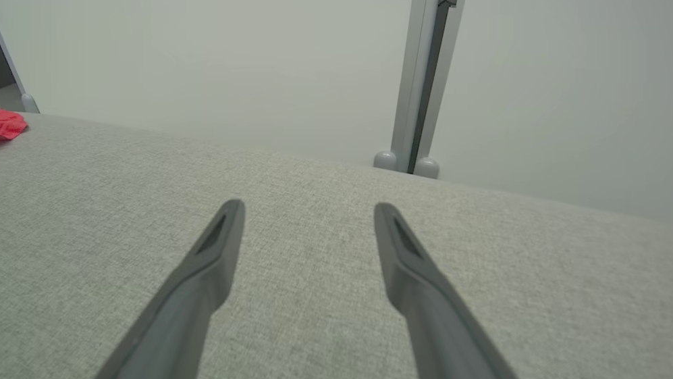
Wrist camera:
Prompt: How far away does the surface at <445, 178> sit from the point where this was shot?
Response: Maybe 56.1 centimeters.

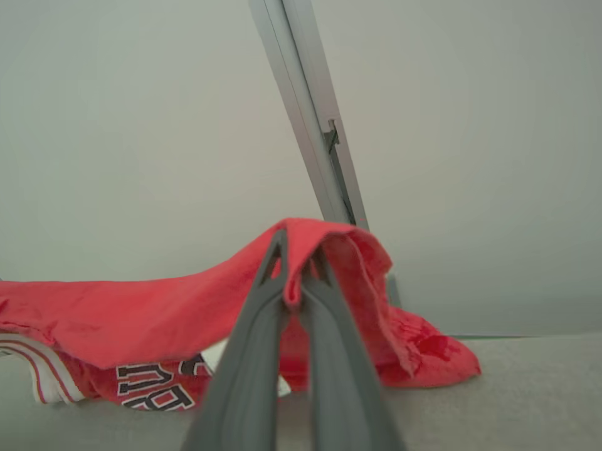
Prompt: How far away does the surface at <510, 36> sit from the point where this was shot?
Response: Maybe 31.0 centimeters.

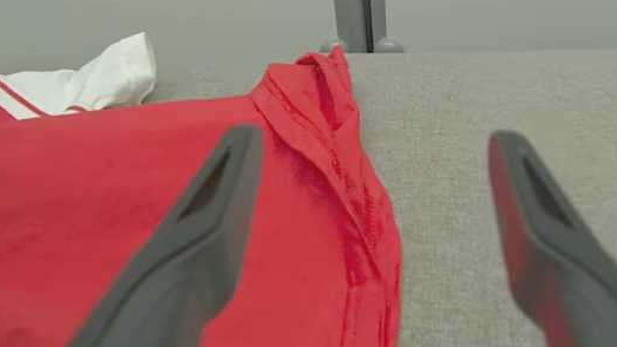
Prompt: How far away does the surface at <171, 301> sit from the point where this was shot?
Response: Maybe 7.5 centimeters.

